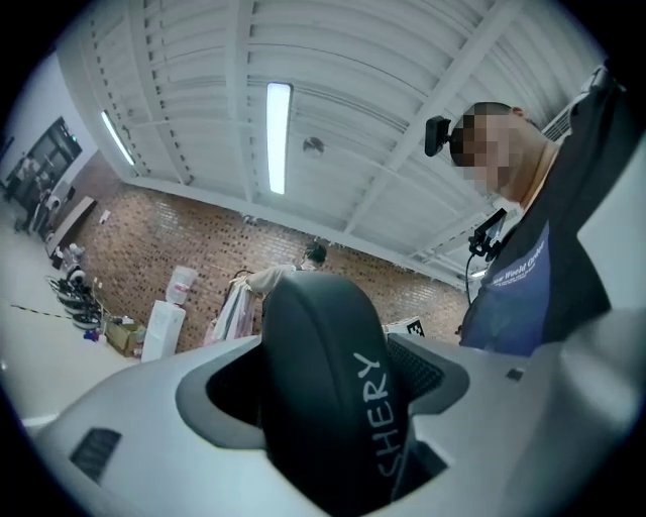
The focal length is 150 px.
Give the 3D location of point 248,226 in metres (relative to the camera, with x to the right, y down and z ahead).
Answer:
(-1.161, -0.507, 2.095)

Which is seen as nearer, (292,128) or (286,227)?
(292,128)

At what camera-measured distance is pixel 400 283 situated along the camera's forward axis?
7.948ft

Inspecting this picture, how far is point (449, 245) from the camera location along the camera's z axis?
7.402ft

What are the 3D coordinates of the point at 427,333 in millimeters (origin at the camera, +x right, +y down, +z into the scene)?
(1733, 1262, 2214)

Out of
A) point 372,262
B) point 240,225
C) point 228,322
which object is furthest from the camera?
point 372,262

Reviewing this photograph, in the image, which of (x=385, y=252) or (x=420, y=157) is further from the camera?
(x=385, y=252)

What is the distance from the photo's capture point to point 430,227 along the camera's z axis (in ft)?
6.890

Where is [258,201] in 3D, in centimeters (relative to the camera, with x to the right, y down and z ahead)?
(-113.0, -98.7, 232.0)

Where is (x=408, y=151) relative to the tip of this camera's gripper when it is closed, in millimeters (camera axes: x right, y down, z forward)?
(748, -1069, 1036)

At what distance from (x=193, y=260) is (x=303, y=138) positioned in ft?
6.842

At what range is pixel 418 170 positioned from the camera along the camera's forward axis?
141.0 cm

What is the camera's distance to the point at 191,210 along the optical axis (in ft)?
6.296

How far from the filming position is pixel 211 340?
1.030m

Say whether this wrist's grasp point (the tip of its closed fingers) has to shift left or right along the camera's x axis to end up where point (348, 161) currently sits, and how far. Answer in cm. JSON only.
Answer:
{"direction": "right", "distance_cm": 24.0}

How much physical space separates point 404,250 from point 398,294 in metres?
0.928

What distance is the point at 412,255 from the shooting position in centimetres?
241.6

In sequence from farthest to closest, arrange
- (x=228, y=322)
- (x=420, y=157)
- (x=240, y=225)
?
(x=240, y=225) > (x=420, y=157) > (x=228, y=322)

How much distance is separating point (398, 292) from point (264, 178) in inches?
107.35

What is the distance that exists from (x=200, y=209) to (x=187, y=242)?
0.603 m

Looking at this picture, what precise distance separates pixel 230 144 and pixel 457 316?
496.9 centimetres

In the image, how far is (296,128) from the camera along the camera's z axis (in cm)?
129.6

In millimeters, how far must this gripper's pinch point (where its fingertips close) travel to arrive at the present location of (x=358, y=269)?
2263

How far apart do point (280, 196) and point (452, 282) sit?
3814mm

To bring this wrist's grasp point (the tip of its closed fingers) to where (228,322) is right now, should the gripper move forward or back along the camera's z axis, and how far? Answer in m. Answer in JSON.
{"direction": "forward", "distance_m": 0.992}

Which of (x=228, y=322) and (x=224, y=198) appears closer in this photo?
(x=228, y=322)

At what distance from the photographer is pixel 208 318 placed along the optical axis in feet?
5.085
